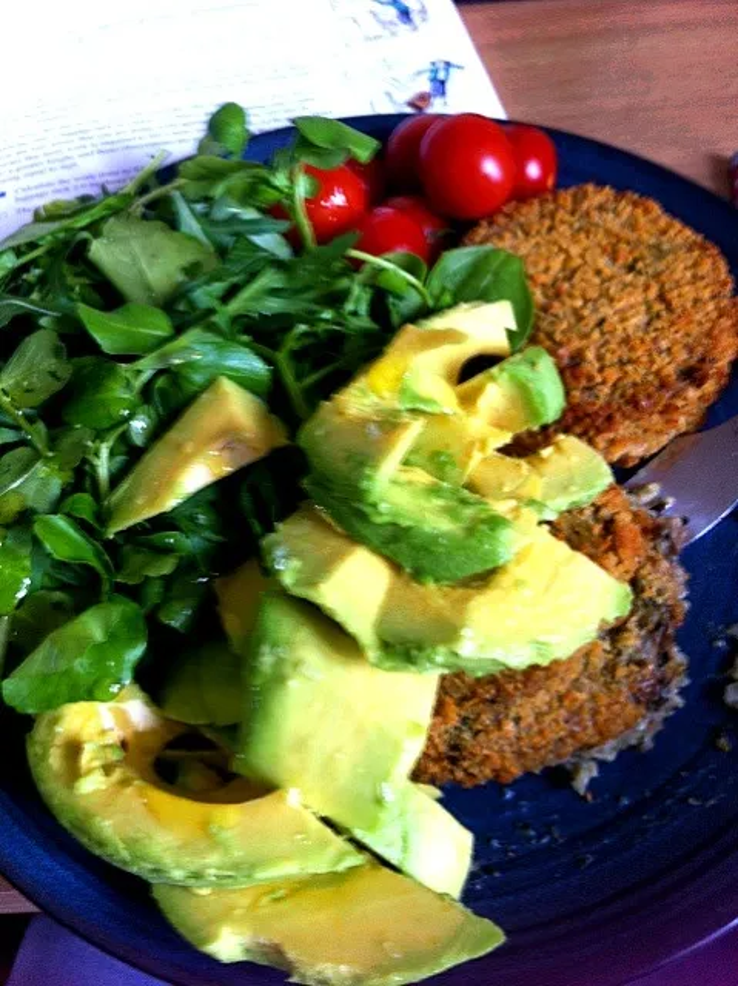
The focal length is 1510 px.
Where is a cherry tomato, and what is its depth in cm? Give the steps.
Location: (467, 167)
Endpoints: (459, 114), (473, 217)
Size in pixels = sqrt((473 - 459)^2 + (217 - 114)^2) = 104 px
Physical size: about 3.2 cm
Distance from the camera = focal length * physical size / size in pixels = 1510 * 3.2 / 104 = 46.5 cm
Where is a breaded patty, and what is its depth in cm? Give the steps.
Location: (580, 681)
Endpoints: (469, 783), (675, 546)
Size in pixels = sqrt((675 - 469)^2 + (783 - 546)^2) = 314 px
Physical size: about 8.1 cm
Distance from the camera = focal length * physical size / size in pixels = 1510 * 8.1 / 314 = 39.0 cm
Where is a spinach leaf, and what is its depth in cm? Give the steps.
Location: (208, 362)
Endpoints: (139, 359), (270, 372)
Size in pixels = sqrt((270 - 139)^2 + (372 - 359)^2) = 132 px
Physical size: about 3.3 cm
Distance from the camera = focal length * physical size / size in pixels = 1510 * 3.3 / 132 = 37.8 cm
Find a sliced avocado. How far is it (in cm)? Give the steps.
Location: (450, 613)
Endpoints: (275, 573), (626, 613)
Size in pixels = sqrt((626 - 275)^2 + (613 - 573)^2) = 353 px
Physical size: about 8.0 cm
Distance from the camera = focal length * physical size / size in pixels = 1510 * 8.0 / 353 = 34.2 cm
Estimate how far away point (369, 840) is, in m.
0.335
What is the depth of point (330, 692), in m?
0.340
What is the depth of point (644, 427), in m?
0.422
